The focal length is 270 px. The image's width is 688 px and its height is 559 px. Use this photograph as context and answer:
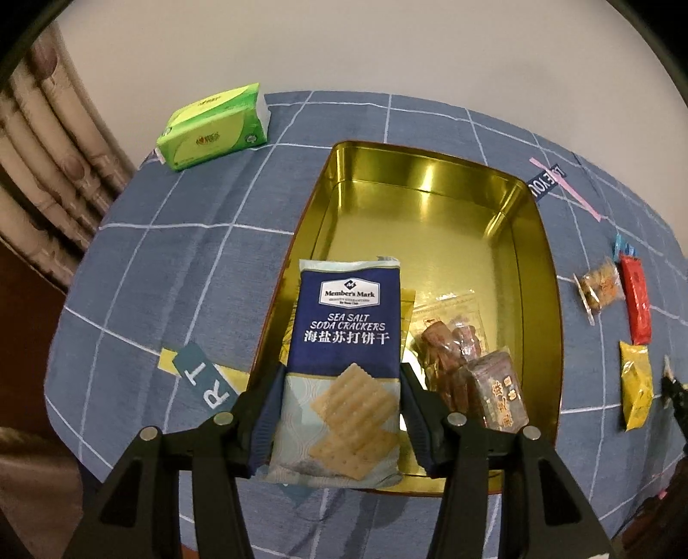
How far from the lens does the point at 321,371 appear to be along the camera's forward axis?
0.355ft

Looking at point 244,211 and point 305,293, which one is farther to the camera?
point 244,211

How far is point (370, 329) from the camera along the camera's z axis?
11.4 cm

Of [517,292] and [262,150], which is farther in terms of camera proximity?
[262,150]

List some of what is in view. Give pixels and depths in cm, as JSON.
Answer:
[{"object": "gold tin", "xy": [540, 275], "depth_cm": 15.3}, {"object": "soda cracker pack", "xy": [344, 357], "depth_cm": 11.0}]

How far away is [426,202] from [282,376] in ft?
0.636

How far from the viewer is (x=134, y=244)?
0.743 ft

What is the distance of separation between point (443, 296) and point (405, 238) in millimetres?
61

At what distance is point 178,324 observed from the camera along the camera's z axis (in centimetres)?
18.4

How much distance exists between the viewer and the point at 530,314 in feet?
0.531

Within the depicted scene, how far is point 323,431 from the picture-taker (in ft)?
0.322

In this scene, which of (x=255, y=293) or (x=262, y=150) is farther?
(x=262, y=150)

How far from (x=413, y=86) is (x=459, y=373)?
408mm

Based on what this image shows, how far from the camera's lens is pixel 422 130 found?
0.902 feet

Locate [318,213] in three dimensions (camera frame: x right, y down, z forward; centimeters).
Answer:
(-1.5, -6.0, 18.4)

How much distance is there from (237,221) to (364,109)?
24.2 centimetres

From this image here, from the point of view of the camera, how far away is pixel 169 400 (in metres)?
0.159

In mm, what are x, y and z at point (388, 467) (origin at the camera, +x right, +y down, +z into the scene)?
(20, 70, 91)
